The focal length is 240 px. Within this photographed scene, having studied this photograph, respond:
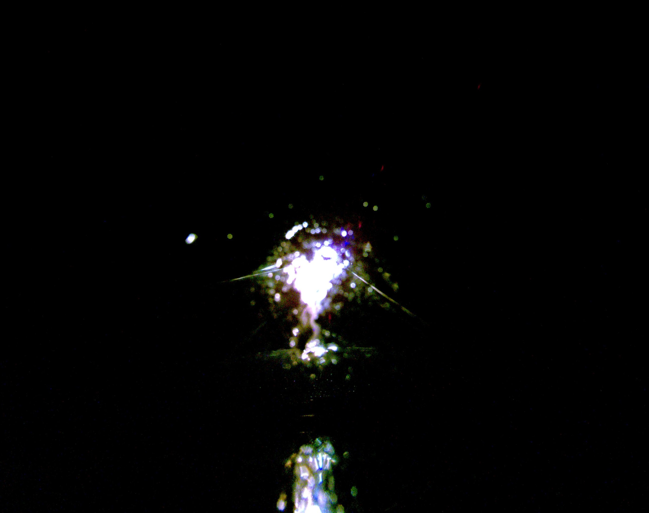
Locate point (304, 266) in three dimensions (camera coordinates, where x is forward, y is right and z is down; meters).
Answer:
(34.27, -3.53, 1.64)

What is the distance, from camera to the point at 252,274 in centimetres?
2266

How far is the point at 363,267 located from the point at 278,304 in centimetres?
2218

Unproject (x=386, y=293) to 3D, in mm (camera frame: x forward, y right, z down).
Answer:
(9594, 2268, 1495)

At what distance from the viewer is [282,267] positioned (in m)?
37.4

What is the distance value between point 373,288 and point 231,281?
1105cm

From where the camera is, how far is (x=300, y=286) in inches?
514

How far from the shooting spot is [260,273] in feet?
83.6

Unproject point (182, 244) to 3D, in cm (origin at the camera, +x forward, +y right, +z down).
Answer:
(7751, -4661, -345)

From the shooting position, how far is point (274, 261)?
34.9 m

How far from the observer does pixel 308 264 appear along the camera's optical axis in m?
34.0

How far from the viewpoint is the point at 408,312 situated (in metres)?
6.56

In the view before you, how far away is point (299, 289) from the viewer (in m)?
12.1

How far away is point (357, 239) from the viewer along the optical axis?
2457 cm
